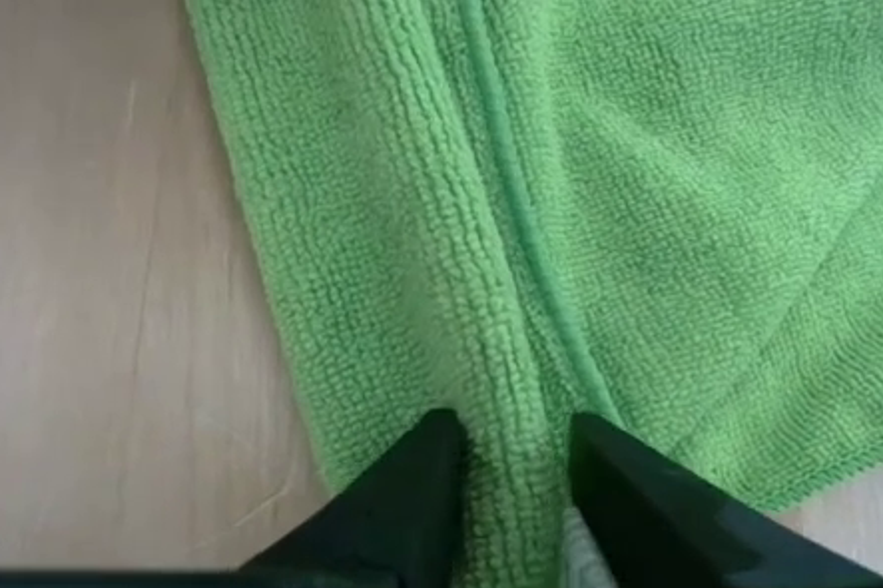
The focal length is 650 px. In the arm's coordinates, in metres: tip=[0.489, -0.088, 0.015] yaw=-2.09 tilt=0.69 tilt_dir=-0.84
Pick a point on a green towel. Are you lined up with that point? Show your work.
Green towel: pixel (666, 206)
Spot straight below the gripper: (515, 454)
Error right in the image ≈ 0.035 m
Error up in the image ≈ 0.052 m
Image right, in the arm's axes = (cos(yaw), sin(yaw)) = (cos(-2.09), sin(-2.09)) = (-0.496, -0.868)
Image up, in the arm's axes = (-sin(yaw), cos(yaw)) = (0.868, -0.496)
Move = error right * image right + error up * image up = 0.035 * (-0.496, -0.868) + 0.052 * (0.868, -0.496) = (0.028, -0.056) m
Target = tip + move = (0.489, -0.088) + (0.028, -0.056) = (0.517, -0.144) m
Distance to move = sqrt(0.028^2 + (-0.056)^2) = 0.063 m
Lined up (within 0.02 m)? 0.063 >= 0.02, so no
